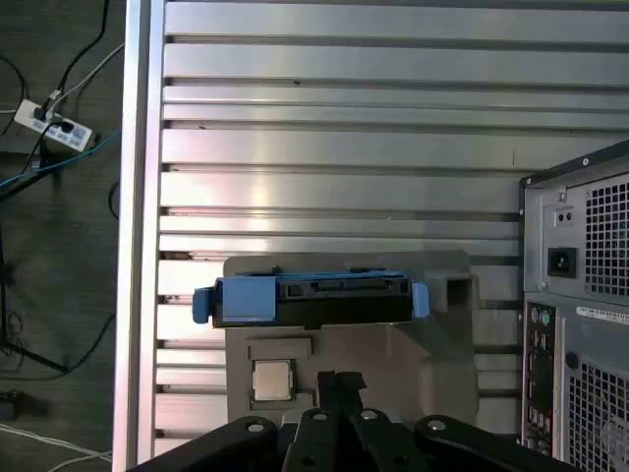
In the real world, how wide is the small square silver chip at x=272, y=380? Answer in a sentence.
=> A gripper closing on the small square silver chip at x=272, y=380 needs an opening of about 3.7 cm.
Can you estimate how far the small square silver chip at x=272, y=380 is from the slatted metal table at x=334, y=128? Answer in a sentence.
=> Measured in 3D, the distance from the slatted metal table at x=334, y=128 to the small square silver chip at x=272, y=380 is 23.0 cm.
